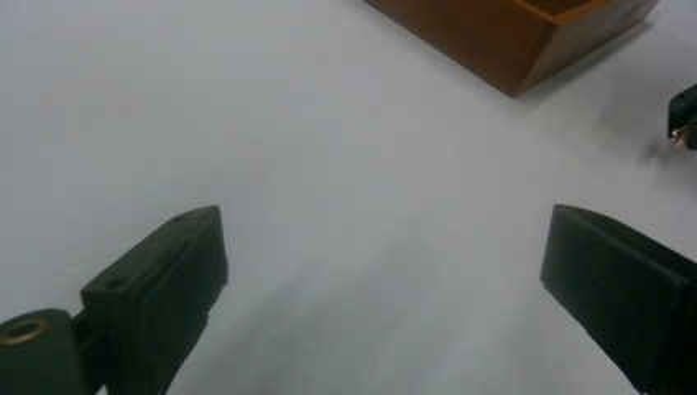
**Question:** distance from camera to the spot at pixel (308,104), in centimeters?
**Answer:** 20.3 cm.

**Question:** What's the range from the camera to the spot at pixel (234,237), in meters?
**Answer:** 0.145 m.

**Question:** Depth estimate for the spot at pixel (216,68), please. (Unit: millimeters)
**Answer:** 211 mm.

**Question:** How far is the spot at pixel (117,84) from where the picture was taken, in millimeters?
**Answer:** 190 mm.

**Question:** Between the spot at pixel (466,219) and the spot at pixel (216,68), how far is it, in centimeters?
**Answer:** 16.5 cm.

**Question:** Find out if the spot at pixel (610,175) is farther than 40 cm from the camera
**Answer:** No.

